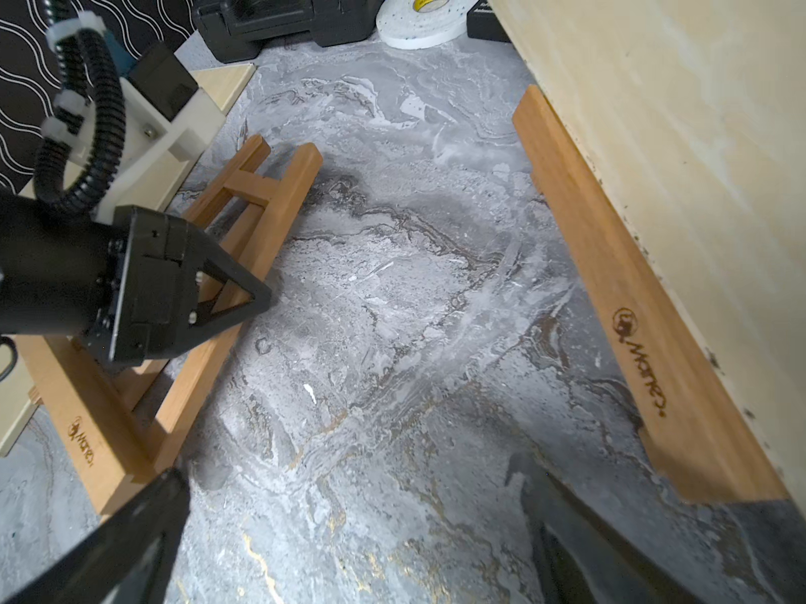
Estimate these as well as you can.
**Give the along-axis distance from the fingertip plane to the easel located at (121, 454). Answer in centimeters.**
The easel located at (121, 454) is 6.2 cm ahead.

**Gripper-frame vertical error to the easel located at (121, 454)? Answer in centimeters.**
The up/down move of the end effector in its own frame that lines it up with the easel located at (121, 454) is 6.3 cm down.

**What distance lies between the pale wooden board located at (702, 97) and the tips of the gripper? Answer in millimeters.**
Approximately 163 mm.

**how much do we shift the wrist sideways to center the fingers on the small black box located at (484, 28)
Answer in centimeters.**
11.5 cm to the right or so.

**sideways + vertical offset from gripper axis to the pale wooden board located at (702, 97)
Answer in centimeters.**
Move the gripper 11.6 cm to the right and 9.3 cm up.

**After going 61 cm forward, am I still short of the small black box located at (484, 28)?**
Nope

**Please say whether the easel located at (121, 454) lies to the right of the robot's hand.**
Nope

